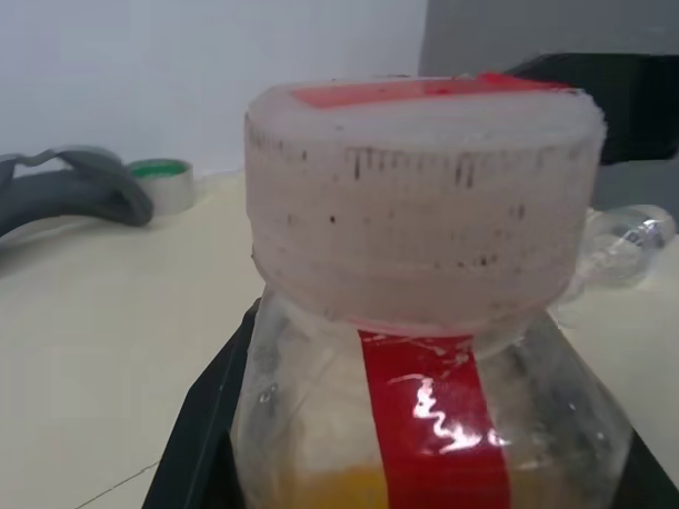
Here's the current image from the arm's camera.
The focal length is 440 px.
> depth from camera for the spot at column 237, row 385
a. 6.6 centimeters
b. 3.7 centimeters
a. 6.6 centimeters
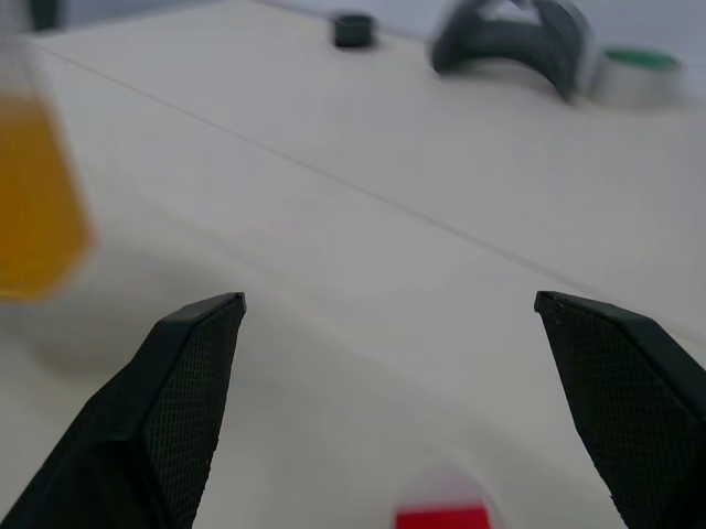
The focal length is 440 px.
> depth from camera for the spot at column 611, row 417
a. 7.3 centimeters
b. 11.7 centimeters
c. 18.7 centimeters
a. 7.3 centimeters
